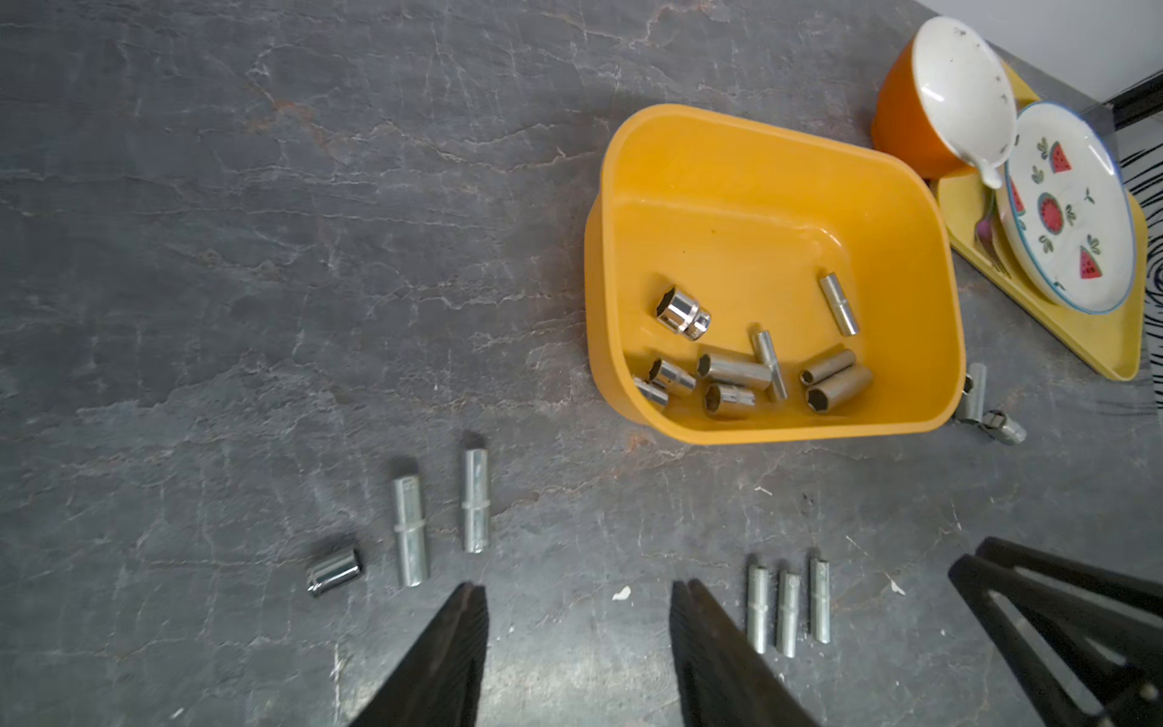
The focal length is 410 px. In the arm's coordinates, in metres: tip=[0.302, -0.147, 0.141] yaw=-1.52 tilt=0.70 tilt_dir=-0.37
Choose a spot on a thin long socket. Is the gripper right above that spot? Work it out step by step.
Thin long socket: pixel (474, 506)
Spot straight below the gripper: (496, 507)
Gap right in the picture ≈ -0.013 m
Gap up in the picture ≈ 0.003 m
Picture right, in the arm's axes = (cos(yaw), sin(yaw)) = (cos(-1.52), sin(-1.52)) = (0.051, -0.999)
Picture up, in the arm's axes = (-sin(yaw), cos(yaw)) = (0.999, 0.051)
Move = gap right × picture right + gap up × picture up = -0.013 × (0.051, -0.999) + 0.003 × (0.999, 0.051) = (0.002, 0.013) m
New position = tip + move = (0.302, -0.147) + (0.002, 0.013) = (0.304, -0.134) m
Length of the move = √(0.002² + 0.013²) = 0.013 m
Lined up (within 0.02 m)? 0.013 < 0.02, so yes
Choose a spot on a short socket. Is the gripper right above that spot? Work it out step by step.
Short socket: pixel (668, 377)
Spot straight below the gripper: (496, 507)
Gap right in the picture ≈ 0.098 m
Gap up in the picture ≈ 0.068 m
Picture right, in the arm's axes = (cos(yaw), sin(yaw)) = (cos(-1.52), sin(-1.52)) = (0.051, -0.999)
Picture up, in the arm's axes = (-sin(yaw), cos(yaw)) = (0.999, 0.051)
Move = gap right × picture right + gap up × picture up = 0.098 × (0.051, -0.999) + 0.068 × (0.999, 0.051) = (0.073, -0.094) m
New position = tip + move = (0.302, -0.147) + (0.073, -0.094) = (0.375, -0.241) m
Length of the move = √(0.073² + (-0.094)²) = 0.119 m
Lined up (within 0.02 m)? 0.119 ≥ 0.02, so no
